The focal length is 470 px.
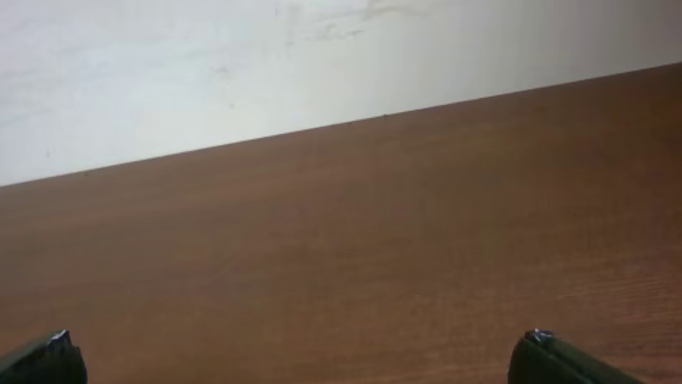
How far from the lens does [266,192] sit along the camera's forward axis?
50.1cm

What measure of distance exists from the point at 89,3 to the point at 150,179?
21.8 centimetres

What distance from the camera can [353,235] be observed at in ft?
1.363

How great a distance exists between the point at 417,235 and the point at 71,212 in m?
0.401

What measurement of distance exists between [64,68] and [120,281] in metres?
0.313

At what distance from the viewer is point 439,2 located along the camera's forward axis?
561 mm

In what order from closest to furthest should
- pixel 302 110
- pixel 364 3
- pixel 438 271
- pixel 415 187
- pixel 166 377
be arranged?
1. pixel 166 377
2. pixel 438 271
3. pixel 415 187
4. pixel 364 3
5. pixel 302 110

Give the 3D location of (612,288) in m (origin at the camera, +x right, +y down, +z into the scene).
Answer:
(0.179, 0.064, 0.329)

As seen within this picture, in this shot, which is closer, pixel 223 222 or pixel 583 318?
pixel 583 318

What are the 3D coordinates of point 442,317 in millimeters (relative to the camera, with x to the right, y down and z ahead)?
(67, 84, 324)

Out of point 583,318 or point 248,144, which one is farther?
point 248,144

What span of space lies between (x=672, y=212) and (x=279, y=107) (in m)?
0.420

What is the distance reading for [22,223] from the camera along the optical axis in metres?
0.515

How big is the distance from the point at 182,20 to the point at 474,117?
37.0cm

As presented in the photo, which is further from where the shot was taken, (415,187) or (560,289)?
(415,187)

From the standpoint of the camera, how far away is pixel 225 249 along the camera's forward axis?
1.380 ft

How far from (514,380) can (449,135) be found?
47.2 centimetres

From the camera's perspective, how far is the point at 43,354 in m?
0.079

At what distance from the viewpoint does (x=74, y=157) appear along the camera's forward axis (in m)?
0.607

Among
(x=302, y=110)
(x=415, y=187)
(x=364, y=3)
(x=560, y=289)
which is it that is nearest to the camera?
(x=560, y=289)

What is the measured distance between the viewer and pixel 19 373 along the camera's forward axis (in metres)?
0.072

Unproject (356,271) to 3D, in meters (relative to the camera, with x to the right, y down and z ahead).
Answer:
(0.011, 0.062, 0.374)

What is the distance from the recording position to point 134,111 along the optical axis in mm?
584
